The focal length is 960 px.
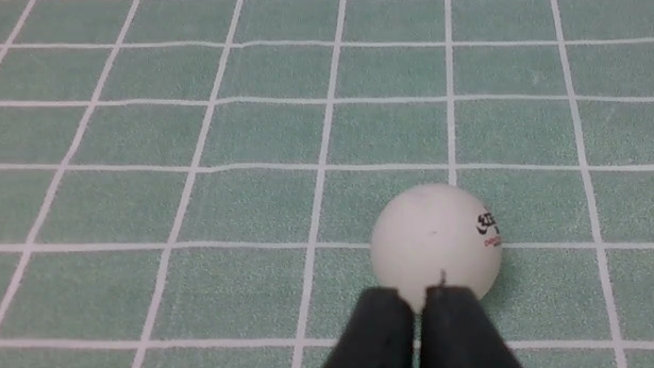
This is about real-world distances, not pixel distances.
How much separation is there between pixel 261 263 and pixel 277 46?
0.387ft

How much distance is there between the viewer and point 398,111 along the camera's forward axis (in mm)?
357

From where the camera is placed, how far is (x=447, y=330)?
10.1cm

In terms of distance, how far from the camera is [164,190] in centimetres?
33.5

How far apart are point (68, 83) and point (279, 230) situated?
0.12m

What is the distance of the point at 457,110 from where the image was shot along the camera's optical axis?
0.35 metres

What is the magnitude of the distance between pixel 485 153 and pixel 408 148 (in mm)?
27

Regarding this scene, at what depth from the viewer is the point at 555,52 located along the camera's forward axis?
1.234 ft

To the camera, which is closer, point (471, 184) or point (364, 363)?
point (364, 363)

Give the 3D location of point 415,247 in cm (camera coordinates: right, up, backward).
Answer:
(2.5, -1.8, -27.1)

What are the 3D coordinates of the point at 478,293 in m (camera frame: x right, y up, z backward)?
(0.043, -0.031, -0.274)

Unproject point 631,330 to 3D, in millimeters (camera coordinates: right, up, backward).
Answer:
(88, -42, -276)

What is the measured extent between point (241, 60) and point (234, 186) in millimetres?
74

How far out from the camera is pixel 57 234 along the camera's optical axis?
1.060 feet

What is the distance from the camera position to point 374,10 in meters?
0.41

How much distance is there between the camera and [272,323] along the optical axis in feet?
0.95

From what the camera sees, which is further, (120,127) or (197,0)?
(197,0)

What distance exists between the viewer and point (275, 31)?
400 millimetres

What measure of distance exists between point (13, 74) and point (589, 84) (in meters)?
0.23

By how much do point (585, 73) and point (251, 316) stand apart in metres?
0.16

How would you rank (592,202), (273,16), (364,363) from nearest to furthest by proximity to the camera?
(364,363) < (592,202) < (273,16)

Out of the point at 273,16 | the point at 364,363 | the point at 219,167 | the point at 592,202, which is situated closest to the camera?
the point at 364,363

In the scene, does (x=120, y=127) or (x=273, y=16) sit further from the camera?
(x=273, y=16)
